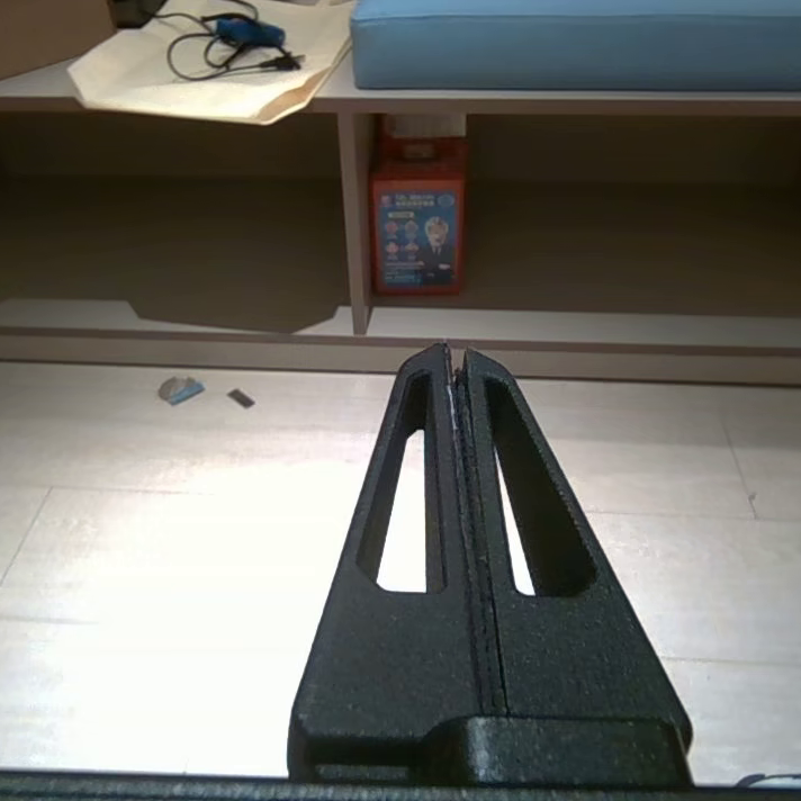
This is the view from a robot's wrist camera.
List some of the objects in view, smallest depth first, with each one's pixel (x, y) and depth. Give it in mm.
- small blue object: [232, 30], 938 mm
- red box: [417, 217], 1080 mm
- small blue object: [176, 390], 1124 mm

